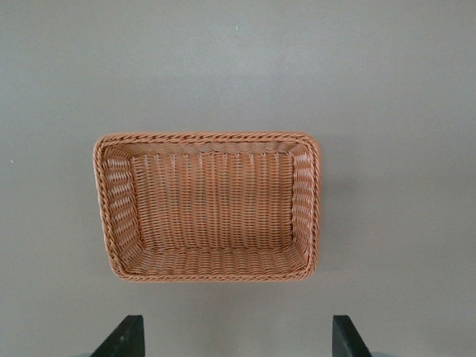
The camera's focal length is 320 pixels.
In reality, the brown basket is 23.9 cm wide.
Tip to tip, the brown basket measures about 34.0 cm.
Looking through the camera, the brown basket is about 56.0 cm away.
